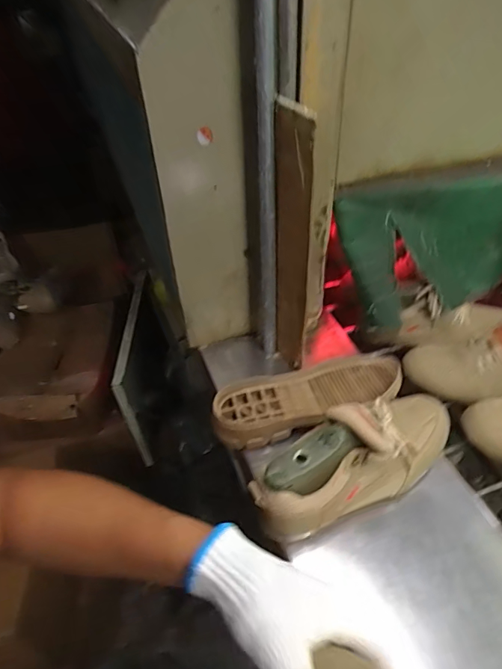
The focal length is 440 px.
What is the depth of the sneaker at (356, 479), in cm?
50.2
